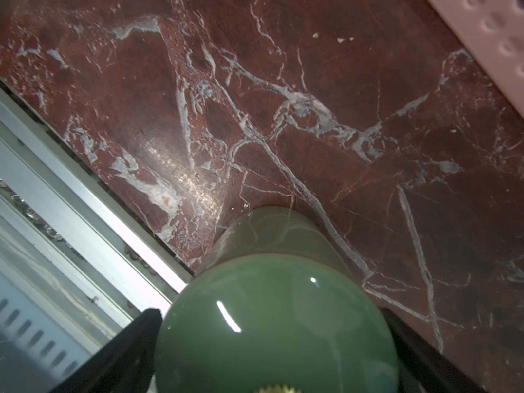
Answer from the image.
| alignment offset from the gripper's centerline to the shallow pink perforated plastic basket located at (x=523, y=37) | right 120 mm, then up 103 mm |
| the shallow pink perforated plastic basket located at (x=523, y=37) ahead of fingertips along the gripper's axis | 61 mm |
